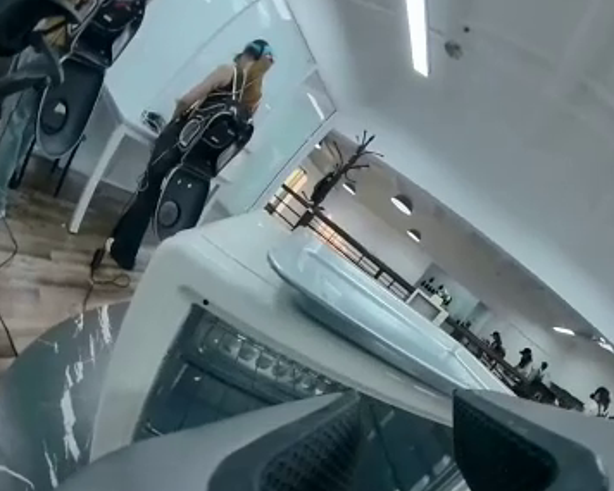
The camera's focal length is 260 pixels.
How far do you reckon the surface at (476,223) is from the toaster oven @ (173,333) in metres?
Answer:
It comes to 3.50m.
i need the depth for the toaster oven @ (173,333)
Answer in metres.
Answer:
0.14m or so.
What's the distance to the surface at (402,28) from the camera position in metres?
Answer:
Looks like 2.39m.
depth from camera for the surface at (476,223)
Answer in metres.
Answer:
Close to 2.84m.
Does the surface at (557,140) appear deeper in the image than the surface at (194,174)? True or false?
Answer:
true
